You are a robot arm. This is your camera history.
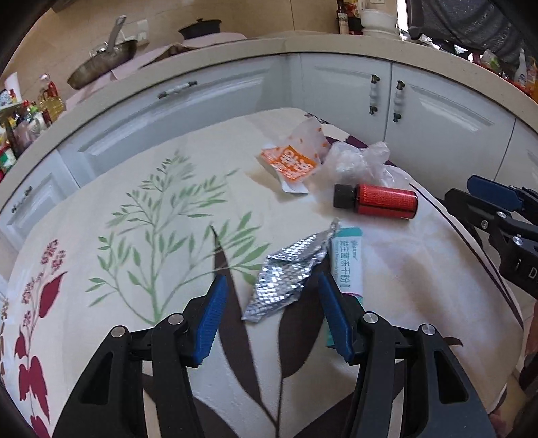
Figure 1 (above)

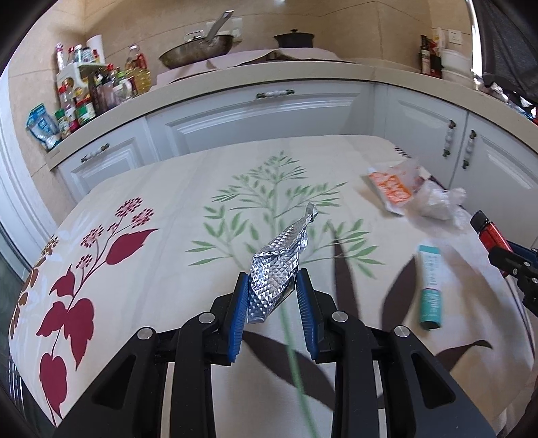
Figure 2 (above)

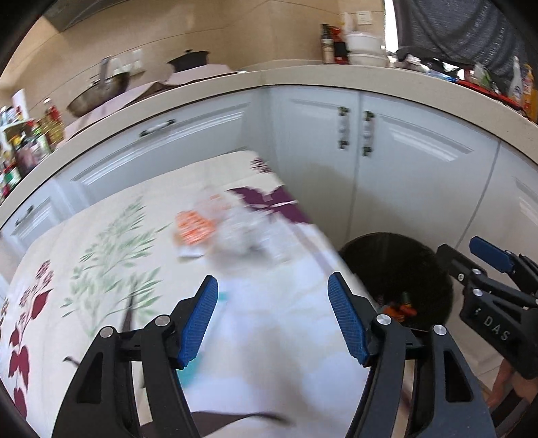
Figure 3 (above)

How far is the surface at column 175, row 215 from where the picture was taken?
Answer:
The camera is 27.7 cm from the surface at column 175, row 215.
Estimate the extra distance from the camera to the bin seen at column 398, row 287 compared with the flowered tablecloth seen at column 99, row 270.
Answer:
22.9 cm more distance.
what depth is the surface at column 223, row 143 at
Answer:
Roughly 71.0 cm.
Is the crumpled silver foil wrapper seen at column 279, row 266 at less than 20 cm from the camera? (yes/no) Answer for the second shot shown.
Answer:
Yes.
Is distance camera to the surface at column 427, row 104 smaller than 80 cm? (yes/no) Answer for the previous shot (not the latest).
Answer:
Yes.
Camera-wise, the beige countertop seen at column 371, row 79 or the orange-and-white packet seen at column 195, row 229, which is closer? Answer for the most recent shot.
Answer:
Closer: the orange-and-white packet
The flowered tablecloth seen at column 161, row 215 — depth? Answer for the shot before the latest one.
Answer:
It's 26.0 cm away.
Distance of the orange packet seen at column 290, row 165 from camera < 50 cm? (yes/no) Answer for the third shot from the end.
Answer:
Yes.
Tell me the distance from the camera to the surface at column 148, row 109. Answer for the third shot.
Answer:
Maybe 48.4 cm.
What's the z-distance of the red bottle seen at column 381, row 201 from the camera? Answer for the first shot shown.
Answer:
Around 14.3 cm.
